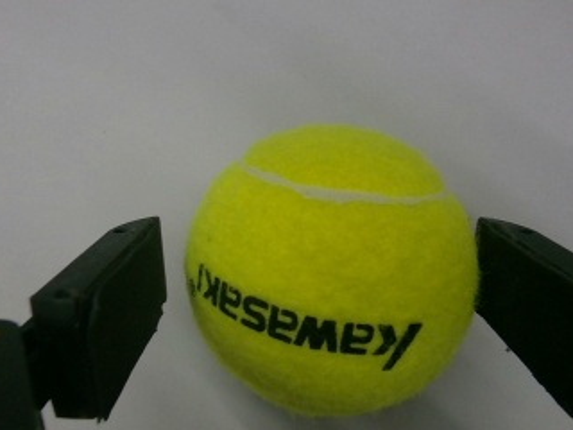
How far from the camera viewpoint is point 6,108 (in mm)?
150

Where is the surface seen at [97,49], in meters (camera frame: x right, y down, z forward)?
(-0.076, -0.067, 0.156)

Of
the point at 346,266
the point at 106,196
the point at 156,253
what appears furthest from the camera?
the point at 106,196

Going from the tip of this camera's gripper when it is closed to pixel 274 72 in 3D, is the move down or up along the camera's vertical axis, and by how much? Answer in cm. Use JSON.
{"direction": "up", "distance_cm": 6.1}

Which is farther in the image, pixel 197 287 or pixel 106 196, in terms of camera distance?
pixel 106 196

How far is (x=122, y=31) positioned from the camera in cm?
15.7

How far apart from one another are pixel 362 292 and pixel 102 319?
0.146 feet

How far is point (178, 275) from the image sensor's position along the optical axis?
0.426ft

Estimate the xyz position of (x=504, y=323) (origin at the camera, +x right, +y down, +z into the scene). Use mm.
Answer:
(47, 23, 83)

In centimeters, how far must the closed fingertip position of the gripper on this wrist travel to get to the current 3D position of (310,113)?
5.4

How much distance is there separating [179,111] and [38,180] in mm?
57

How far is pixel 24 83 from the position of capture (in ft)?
0.502

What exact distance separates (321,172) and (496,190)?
90 mm

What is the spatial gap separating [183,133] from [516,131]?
0.121 metres

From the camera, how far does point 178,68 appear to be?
0.151 m

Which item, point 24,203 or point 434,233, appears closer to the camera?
point 434,233

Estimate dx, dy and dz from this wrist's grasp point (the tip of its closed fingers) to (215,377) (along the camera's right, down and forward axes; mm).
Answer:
(-30, 44, 9)

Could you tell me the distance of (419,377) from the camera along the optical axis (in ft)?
0.237

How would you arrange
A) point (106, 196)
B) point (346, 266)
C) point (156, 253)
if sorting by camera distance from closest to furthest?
point (346, 266) < point (156, 253) < point (106, 196)

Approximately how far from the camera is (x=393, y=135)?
14.0 cm

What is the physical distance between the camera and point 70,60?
15.5 centimetres

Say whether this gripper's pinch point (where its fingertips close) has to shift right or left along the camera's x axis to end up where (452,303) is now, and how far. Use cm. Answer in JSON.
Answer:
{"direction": "right", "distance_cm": 2.3}

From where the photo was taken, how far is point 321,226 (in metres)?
0.068

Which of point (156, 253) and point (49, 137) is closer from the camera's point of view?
point (156, 253)

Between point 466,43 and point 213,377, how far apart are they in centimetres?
15.1

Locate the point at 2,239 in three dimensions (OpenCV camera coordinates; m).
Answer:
(-0.100, 0.009, 0.136)

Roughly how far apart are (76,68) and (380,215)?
144 mm
